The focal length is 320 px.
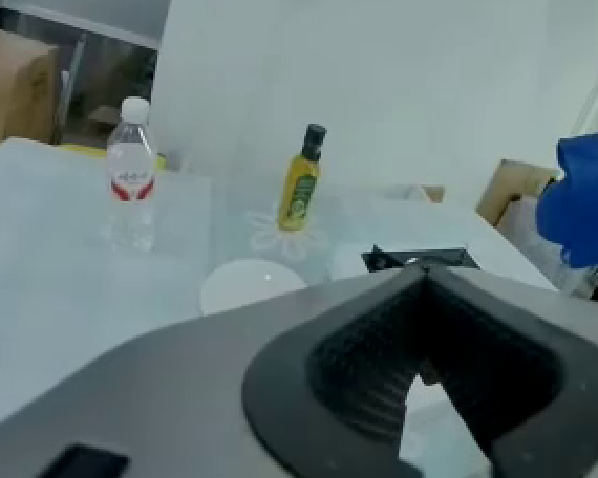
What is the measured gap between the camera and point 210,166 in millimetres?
1258

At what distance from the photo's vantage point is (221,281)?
47.6cm

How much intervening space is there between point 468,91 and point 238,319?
1453mm

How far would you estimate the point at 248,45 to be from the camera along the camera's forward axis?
0.957 meters

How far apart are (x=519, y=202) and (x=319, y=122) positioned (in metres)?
1.339

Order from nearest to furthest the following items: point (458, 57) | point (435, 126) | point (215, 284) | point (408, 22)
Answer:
point (215, 284)
point (408, 22)
point (458, 57)
point (435, 126)

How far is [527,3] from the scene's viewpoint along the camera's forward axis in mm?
857

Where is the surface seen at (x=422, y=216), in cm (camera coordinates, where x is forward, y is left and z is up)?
(75.8, -30.0, 4.3)

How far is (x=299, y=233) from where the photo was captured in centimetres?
61.8

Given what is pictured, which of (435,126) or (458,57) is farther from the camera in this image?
(435,126)

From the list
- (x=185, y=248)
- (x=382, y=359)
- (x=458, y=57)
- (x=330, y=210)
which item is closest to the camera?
(x=382, y=359)

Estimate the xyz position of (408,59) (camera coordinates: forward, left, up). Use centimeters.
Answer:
(102.5, -39.0, 67.8)

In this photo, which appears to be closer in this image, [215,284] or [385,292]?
[385,292]

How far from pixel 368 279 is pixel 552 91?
189.3 cm

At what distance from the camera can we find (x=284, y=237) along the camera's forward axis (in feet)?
1.975

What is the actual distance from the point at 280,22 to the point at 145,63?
0.794 meters

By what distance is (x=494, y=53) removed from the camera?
102.7 centimetres

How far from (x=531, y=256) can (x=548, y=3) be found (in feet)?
4.729

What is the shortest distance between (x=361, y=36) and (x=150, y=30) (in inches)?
35.81

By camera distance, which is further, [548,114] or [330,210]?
[548,114]

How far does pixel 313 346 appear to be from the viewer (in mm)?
77

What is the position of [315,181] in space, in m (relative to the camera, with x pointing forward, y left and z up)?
(0.559, -0.027, 0.098)

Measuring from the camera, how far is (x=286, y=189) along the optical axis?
1.879 feet
